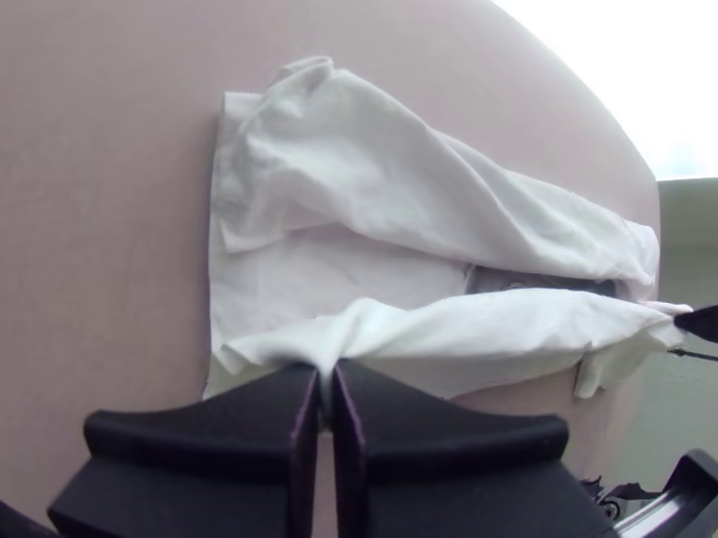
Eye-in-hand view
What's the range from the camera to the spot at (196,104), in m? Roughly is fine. about 0.18 m
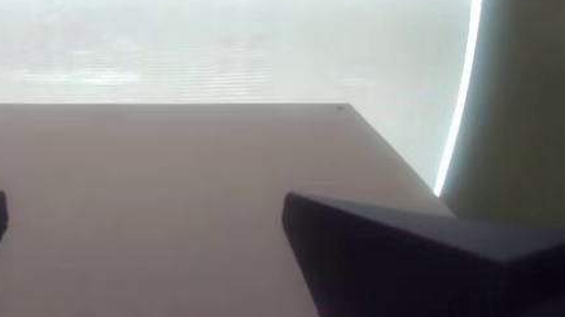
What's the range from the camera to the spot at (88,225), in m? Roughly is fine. about 0.31 m
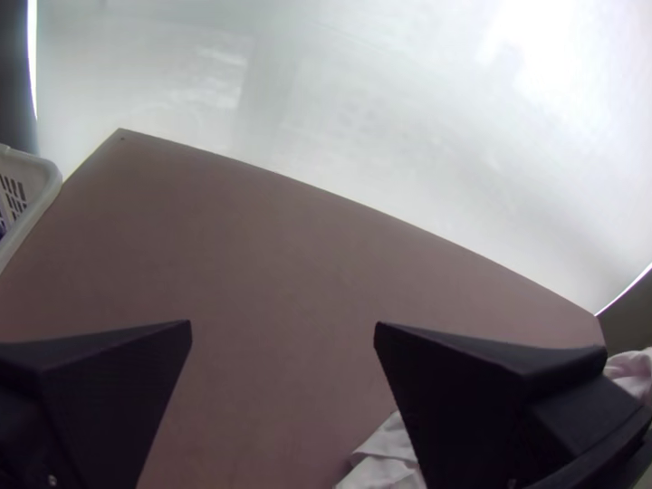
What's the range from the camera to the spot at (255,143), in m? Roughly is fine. about 0.52 m
